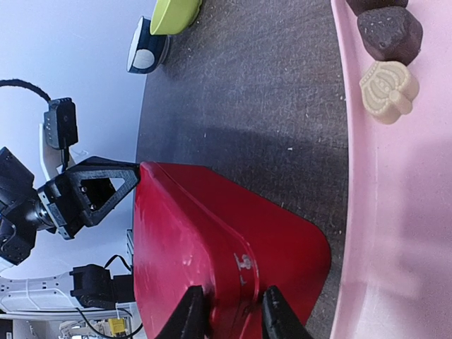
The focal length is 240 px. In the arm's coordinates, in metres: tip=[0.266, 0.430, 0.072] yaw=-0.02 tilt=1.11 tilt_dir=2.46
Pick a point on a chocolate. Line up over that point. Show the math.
Chocolate: pixel (391, 32)
Spot straight below the gripper: (318, 271)
Error right in the image ~ 0.067 m
Error up in the image ~ 0.106 m
Image right, in the arm's axes = (cos(yaw), sin(yaw)) = (cos(-0.02), sin(-0.02)) = (1.000, -0.020)
Image up, in the arm's axes = (-sin(yaw), cos(yaw)) = (0.020, 1.000)
Move = error right * image right + error up * image up = 0.067 * (1.000, -0.020) + 0.106 * (0.020, 1.000) = (0.069, 0.105) m
New position = tip + move = (0.266, 0.430) + (0.069, 0.105) = (0.335, 0.535) m
Distance to move = sqrt(0.069**2 + 0.105**2) = 0.126 m
Already lined up (within 0.02 m)? 0.126 >= 0.02, so no
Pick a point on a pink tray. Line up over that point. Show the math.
Pink tray: pixel (396, 293)
Spot straight below the gripper: (318, 271)
Error right in the image ~ 0.047 m
Error up in the image ~ -0.006 m
Image right, in the arm's axes = (cos(yaw), sin(yaw)) = (cos(-0.02), sin(-0.02)) = (1.000, -0.020)
Image up, in the arm's axes = (-sin(yaw), cos(yaw)) = (0.020, 1.000)
Move = error right * image right + error up * image up = 0.047 * (1.000, -0.020) + (-0.006) * (0.020, 1.000) = (0.047, -0.007) m
New position = tip + move = (0.266, 0.430) + (0.047, -0.007) = (0.313, 0.423) m
Distance to move = sqrt(0.047**2 + (-0.007)**2) = 0.048 m
Already lined up (within 0.02 m)? 0.048 >= 0.02, so no
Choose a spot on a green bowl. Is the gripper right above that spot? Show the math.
Green bowl: pixel (173, 15)
Spot straight below the gripper: (318, 271)
Error right in the image ~ -0.148 m
Error up in the image ~ 0.283 m
Image right, in the arm's axes = (cos(yaw), sin(yaw)) = (cos(-0.02), sin(-0.02)) = (1.000, -0.020)
Image up, in the arm's axes = (-sin(yaw), cos(yaw)) = (0.020, 1.000)
Move = error right * image right + error up * image up = -0.148 * (1.000, -0.020) + 0.283 * (0.020, 1.000) = (-0.142, 0.286) m
New position = tip + move = (0.266, 0.430) + (-0.142, 0.286) = (0.124, 0.716) m
Distance to move = sqrt((-0.142)**2 + 0.286**2) = 0.319 m
Lined up (within 0.02 m)? 0.319 >= 0.02, so no
